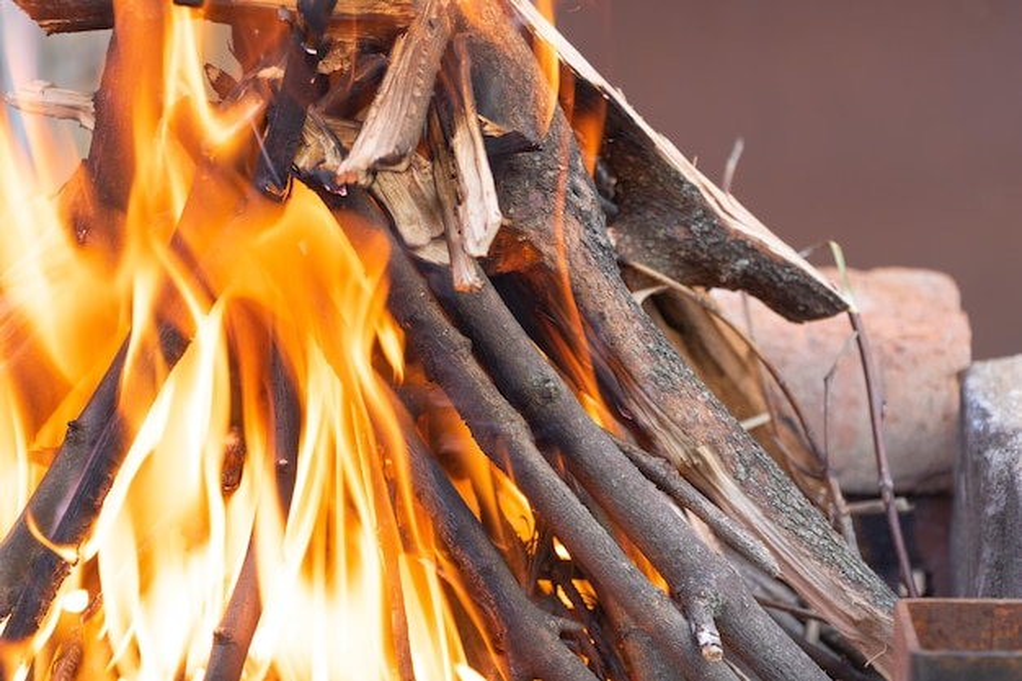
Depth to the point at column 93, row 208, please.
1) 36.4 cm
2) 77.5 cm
2
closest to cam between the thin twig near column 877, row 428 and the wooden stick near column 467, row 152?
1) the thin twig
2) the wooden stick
2
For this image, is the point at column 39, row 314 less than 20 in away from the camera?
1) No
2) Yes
1
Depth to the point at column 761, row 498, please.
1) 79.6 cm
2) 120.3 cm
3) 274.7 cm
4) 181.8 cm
1
